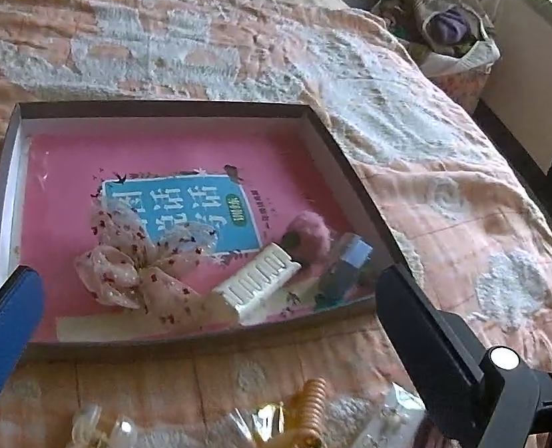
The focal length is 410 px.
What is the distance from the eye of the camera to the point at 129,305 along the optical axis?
237 millimetres

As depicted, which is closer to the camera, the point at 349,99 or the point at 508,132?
the point at 349,99

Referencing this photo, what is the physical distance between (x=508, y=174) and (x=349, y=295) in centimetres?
37.8

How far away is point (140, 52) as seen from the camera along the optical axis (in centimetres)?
46.9

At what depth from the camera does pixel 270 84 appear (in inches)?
19.98

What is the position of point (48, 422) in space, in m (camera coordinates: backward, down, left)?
(-0.200, 0.127, 0.128)

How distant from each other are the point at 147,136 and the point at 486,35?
160.4 cm

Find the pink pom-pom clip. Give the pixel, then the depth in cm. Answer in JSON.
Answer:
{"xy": [308, 234], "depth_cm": 31.6}

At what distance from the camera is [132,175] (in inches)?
13.38

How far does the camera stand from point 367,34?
73.5 cm

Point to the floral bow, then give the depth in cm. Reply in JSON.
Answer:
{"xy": [135, 267], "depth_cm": 26.5}

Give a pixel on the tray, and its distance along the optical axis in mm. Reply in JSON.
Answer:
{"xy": [6, 194], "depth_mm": 265}

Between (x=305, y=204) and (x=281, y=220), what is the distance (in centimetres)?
3.7

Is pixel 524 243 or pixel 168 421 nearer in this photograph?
pixel 168 421

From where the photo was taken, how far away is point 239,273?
26.9 centimetres

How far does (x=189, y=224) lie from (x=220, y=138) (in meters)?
0.139

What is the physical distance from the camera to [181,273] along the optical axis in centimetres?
27.8

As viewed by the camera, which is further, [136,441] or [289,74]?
[289,74]

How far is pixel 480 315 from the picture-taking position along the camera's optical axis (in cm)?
37.3

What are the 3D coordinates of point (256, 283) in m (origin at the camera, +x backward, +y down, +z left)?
(-0.269, 0.039, 0.012)
